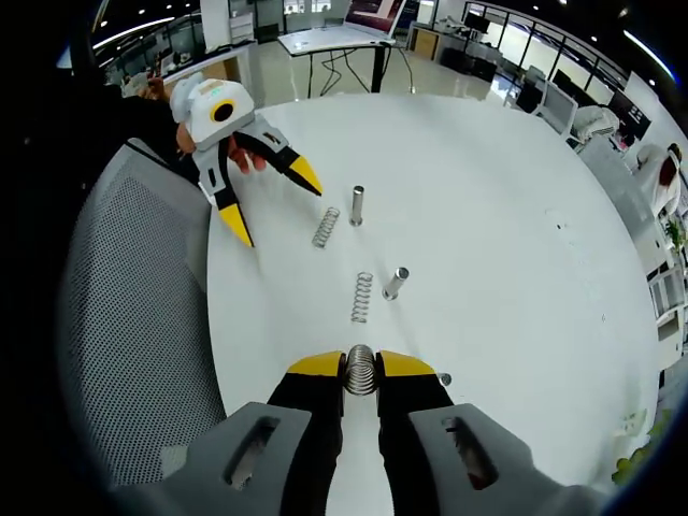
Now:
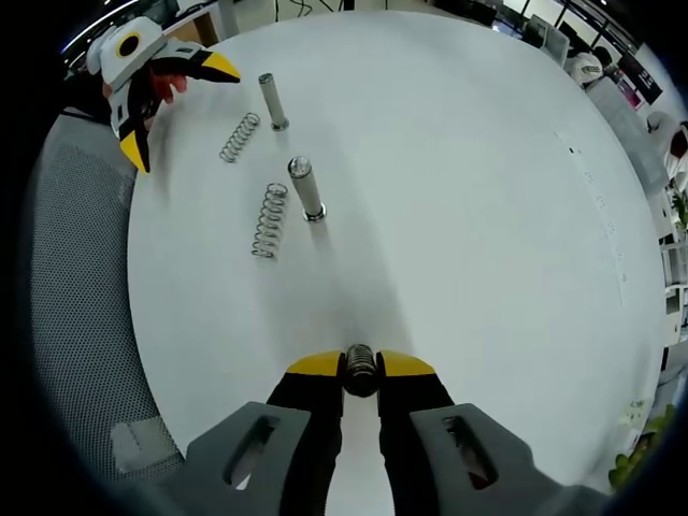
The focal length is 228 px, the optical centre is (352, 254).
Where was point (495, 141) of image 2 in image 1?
[501, 232]
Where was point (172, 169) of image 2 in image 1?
[258, 240]
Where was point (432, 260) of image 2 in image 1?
[463, 322]
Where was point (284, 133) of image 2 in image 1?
[359, 229]
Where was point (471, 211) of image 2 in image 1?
[485, 288]
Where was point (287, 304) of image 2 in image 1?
[378, 353]
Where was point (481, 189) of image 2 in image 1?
[491, 272]
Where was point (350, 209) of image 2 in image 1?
[414, 291]
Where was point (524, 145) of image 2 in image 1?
[521, 230]
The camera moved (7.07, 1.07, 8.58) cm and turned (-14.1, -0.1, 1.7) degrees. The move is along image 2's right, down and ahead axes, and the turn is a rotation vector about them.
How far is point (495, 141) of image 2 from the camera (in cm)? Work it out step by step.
In image 1: (501, 232)
Lens distortion: too large to triangulate
Estimated depth ≈ 18.4 cm
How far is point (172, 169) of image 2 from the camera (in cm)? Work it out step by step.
In image 1: (258, 240)
Lens distortion: too large to triangulate
Estimated depth ≈ 17.2 cm
